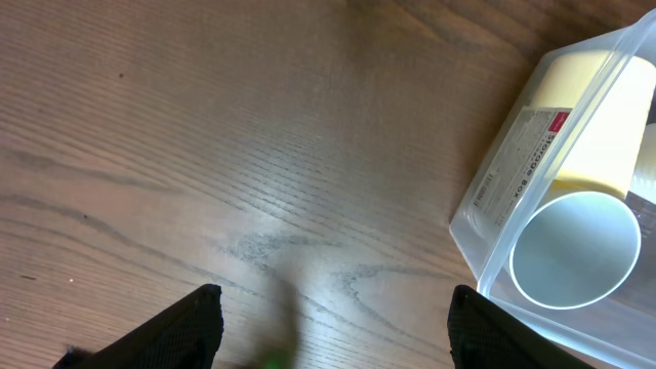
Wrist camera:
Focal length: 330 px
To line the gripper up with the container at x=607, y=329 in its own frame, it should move 26.2cm right and 18.7cm down.
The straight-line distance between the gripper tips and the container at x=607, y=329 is 35.5cm.
